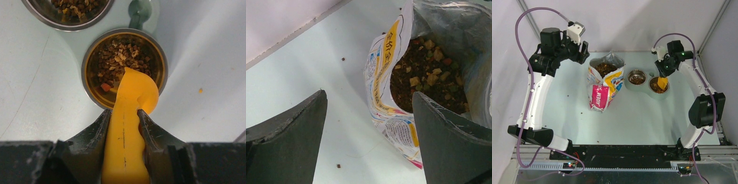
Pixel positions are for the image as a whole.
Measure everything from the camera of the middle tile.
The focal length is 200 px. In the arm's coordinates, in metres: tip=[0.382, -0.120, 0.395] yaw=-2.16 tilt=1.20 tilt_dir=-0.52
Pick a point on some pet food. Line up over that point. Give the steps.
Pet food: at (428, 78)
Going straight down, the gripper lands at: (387, 116)
Gap right in the image ≈ 0.077 m
Gap up in the image ≈ 0.085 m
Image right, in the arm's axes = (cos(yaw), sin(yaw)) = (cos(-2.16), sin(-2.16)) = (-0.556, -0.831)
Image up, in the arm's axes = (-sin(yaw), cos(yaw)) = (0.831, -0.556)
Move = gap right * image right + gap up * image up = 0.077 * (-0.556, -0.831) + 0.085 * (0.831, -0.556) = (0.028, -0.111) m
Goal = tip + move = (0.382, -0.120) + (0.028, -0.111) = (0.410, -0.231) m
Distance to move = sqrt(0.028^2 + (-0.111)^2) = 0.114 m
Lined up before moving (within 0.02 m)? 0.114 >= 0.02, so no
